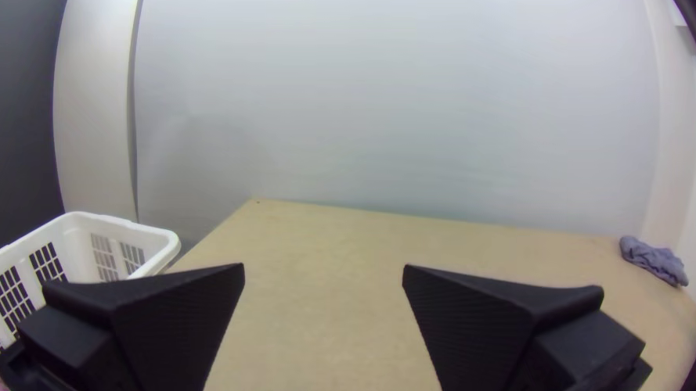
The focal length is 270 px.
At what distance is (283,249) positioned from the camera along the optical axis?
329 millimetres

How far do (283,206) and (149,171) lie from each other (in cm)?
44.3

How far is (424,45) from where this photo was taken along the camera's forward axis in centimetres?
48.3

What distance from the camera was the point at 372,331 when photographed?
21.9 centimetres

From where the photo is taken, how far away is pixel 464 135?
21.48 inches

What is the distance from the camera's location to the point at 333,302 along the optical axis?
251 millimetres

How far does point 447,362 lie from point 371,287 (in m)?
0.213

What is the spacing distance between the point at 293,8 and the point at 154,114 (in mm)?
425

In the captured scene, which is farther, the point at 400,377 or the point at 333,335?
the point at 333,335

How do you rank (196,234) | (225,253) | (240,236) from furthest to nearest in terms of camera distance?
1. (196,234)
2. (240,236)
3. (225,253)

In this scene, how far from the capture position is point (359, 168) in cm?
57.0

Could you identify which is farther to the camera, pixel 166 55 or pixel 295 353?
pixel 166 55

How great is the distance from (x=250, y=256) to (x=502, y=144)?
56.9 centimetres

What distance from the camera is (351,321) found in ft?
0.748

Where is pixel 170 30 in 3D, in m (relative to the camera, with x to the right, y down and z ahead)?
(-0.413, -0.405, 0.454)

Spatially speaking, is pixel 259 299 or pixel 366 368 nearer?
pixel 366 368

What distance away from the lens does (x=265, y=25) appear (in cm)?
46.5

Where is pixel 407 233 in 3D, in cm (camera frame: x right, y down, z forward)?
(9.3, 5.8, 40.9)

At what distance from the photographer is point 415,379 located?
171 millimetres

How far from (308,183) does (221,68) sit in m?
0.324

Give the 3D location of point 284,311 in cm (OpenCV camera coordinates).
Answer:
(-5.7, 10.8, 23.0)

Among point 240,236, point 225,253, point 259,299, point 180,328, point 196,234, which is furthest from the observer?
point 196,234

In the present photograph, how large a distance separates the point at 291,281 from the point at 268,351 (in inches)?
3.77
